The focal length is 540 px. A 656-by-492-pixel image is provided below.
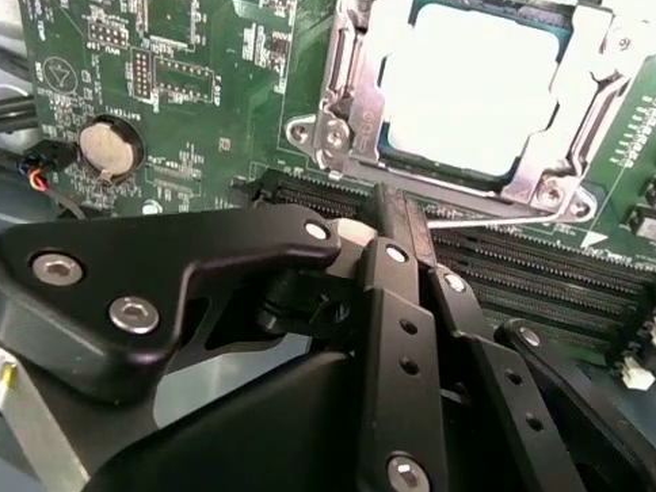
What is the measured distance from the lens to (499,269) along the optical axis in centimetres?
18.8

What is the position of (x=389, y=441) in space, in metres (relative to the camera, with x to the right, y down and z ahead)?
(0.008, 0.025, 0.068)

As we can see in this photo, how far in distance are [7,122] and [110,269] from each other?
0.556 ft

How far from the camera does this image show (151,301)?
0.255ft

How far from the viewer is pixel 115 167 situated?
0.640ft

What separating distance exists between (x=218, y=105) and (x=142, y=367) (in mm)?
126

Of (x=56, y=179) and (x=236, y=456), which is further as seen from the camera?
(x=56, y=179)

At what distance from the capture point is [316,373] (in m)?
0.086

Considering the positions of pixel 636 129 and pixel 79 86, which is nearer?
pixel 636 129

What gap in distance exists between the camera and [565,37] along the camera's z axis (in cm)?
13.9

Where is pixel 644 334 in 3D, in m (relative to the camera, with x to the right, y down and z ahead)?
(0.107, 0.030, 0.175)

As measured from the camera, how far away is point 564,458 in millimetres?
79

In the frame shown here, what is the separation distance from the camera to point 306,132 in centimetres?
17.7

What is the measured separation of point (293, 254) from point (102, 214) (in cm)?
13.9

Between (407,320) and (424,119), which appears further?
(424,119)

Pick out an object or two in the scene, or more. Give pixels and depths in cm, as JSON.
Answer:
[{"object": "cpu", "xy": [468, 87], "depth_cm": 15.0}]

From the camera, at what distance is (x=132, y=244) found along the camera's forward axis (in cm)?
8.7

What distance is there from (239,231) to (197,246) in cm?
1.2
